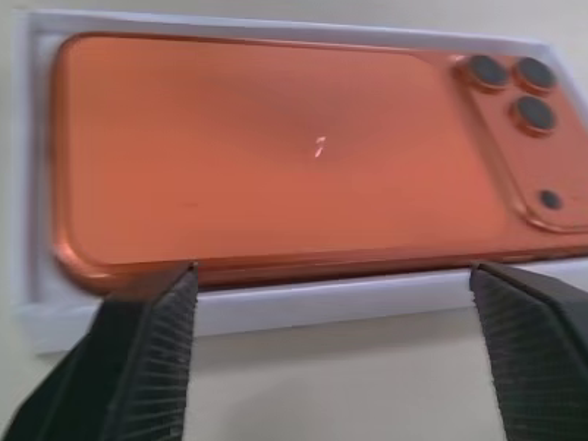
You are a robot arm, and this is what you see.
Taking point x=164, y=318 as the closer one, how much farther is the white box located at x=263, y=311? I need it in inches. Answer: 2.2in
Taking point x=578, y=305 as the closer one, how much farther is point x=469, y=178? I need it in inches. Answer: 3.7in
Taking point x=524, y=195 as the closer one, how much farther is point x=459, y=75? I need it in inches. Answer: 1.2in
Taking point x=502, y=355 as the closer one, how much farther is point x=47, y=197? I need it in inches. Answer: 1.8in
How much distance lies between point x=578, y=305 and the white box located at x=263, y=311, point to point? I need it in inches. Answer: 2.9in
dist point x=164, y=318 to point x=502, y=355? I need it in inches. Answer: 2.0in
